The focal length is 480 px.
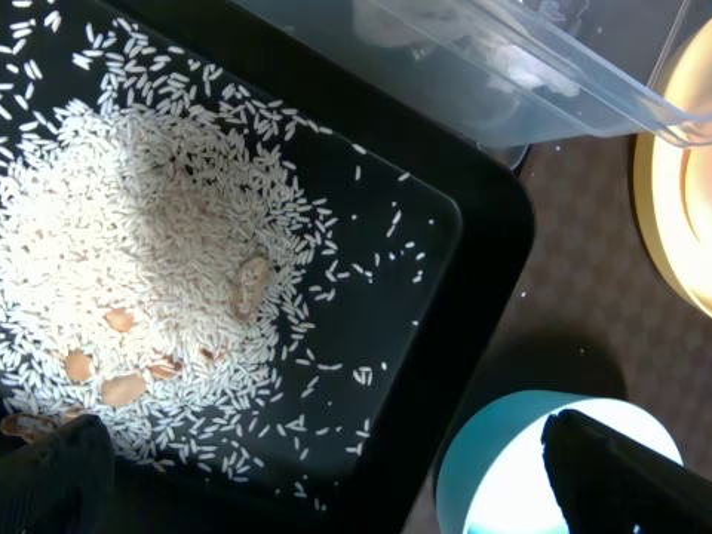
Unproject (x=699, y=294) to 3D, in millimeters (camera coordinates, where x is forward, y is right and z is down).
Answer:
(281, 192, 15)

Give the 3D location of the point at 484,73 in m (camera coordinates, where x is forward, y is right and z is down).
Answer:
(0.163, 0.042, -0.064)

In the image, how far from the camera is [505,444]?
0.720ft

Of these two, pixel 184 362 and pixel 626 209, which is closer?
pixel 184 362

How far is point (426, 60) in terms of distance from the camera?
0.178 metres

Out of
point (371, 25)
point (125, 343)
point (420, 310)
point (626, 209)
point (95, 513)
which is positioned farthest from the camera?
point (626, 209)

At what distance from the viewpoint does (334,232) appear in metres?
0.217

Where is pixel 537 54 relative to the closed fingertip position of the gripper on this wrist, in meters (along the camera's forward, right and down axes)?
(0.037, 0.056, -0.091)

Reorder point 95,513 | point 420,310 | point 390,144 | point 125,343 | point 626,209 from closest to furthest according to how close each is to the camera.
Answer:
1. point 95,513
2. point 125,343
3. point 390,144
4. point 420,310
5. point 626,209

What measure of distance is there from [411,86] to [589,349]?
6.69 inches

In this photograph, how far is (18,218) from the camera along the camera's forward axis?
6.92 inches

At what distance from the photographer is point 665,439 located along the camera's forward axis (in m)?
0.226

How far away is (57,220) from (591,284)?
0.258 m

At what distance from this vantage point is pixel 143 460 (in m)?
0.199

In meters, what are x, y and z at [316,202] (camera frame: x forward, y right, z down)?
(0.213, -0.018, -0.029)

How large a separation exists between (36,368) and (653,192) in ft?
0.992

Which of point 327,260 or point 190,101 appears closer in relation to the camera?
point 190,101

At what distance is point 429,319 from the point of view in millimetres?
234

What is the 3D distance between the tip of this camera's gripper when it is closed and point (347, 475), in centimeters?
15.1

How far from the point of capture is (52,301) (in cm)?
18.2

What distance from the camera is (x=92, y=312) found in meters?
0.187

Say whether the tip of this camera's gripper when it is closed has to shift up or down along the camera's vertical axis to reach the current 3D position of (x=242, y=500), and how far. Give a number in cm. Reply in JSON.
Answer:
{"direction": "down", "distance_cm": 7.3}

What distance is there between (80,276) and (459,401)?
16.3cm

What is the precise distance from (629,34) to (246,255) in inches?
8.90

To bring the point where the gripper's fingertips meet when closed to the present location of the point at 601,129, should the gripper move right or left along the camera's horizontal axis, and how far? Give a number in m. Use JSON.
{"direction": "right", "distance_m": 0.088}

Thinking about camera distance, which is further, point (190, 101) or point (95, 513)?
point (190, 101)

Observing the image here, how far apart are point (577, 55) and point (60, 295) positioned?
195mm
